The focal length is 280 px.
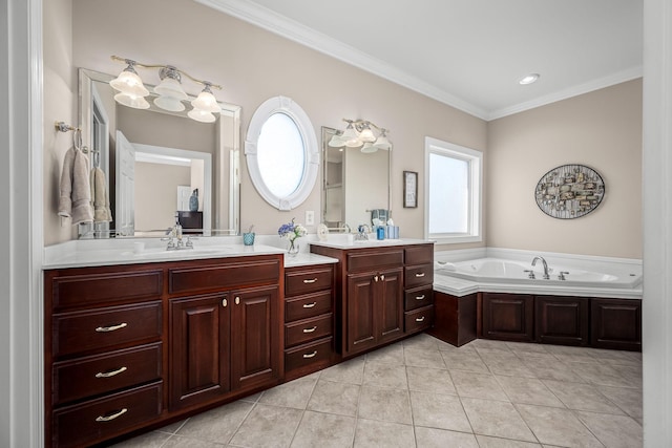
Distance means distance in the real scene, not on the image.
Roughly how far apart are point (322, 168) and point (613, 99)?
3.58 metres

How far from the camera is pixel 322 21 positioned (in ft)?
8.07

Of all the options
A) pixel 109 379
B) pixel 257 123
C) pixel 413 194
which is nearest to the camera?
pixel 109 379

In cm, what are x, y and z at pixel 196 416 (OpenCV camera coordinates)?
(-83, 115, 169)

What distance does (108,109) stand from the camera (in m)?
1.84

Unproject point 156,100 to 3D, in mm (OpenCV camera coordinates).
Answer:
(-1238, -857, 1954)

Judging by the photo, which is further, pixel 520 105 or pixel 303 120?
pixel 520 105

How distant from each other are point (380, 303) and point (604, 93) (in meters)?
3.75

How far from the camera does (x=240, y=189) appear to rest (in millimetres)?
2289

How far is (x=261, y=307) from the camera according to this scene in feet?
5.97

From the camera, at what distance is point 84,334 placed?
4.35 feet

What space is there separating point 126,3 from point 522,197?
478cm

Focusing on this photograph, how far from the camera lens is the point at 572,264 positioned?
3609 millimetres

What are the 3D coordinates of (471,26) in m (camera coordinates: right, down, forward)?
(1.22, -1.76, 2.53)

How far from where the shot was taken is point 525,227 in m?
4.06

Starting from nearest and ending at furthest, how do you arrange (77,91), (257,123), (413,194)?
(77,91) → (257,123) → (413,194)

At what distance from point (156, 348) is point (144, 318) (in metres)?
0.18

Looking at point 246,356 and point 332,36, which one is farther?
point 332,36

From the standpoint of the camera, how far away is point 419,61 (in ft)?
10.2

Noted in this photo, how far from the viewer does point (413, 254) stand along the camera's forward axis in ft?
8.89

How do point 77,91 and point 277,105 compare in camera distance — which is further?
point 277,105

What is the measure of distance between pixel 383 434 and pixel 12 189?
2.10m

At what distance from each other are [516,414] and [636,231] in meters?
2.92
